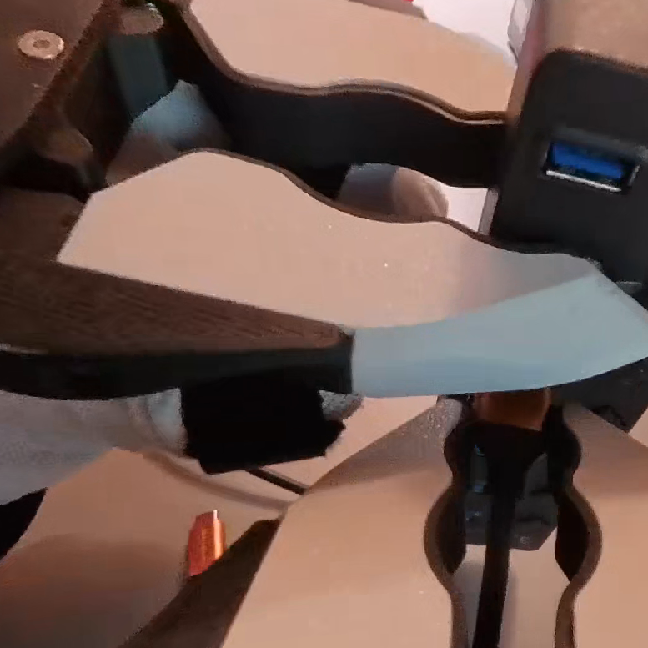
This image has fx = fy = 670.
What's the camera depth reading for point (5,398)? 135 mm
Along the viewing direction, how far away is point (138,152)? 141 mm
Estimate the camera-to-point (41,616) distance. 220 mm
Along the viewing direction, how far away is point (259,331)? 100 mm
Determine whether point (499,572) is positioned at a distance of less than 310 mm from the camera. yes
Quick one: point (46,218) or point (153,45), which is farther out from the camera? point (153,45)
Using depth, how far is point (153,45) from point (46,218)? 41 mm
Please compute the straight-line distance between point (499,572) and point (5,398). 96 mm
